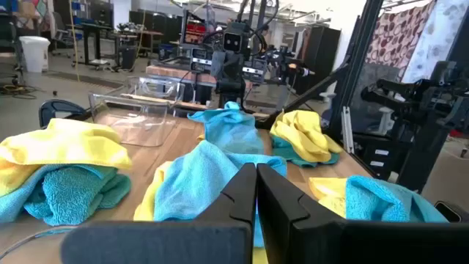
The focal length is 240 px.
hmm, the light blue towel seen at (379, 201)... left of my hand or right?
right
what in-plane offset gets the end effector aligned with the teal towel seen at (78, 189) in the wrist cam view
left: 20.6 cm / down: 10.9 cm
In this wrist-cam shot, should you move up or down to point straight at the light blue towel seen at (379, 201)?
down
Determine the axial distance between the fingertips and the light blue towel seen at (379, 201).
15.9 cm
Along the gripper's pointing direction, would the teal towel seen at (78, 189) lie beyond a 10 cm advance? (Y/N)
Y
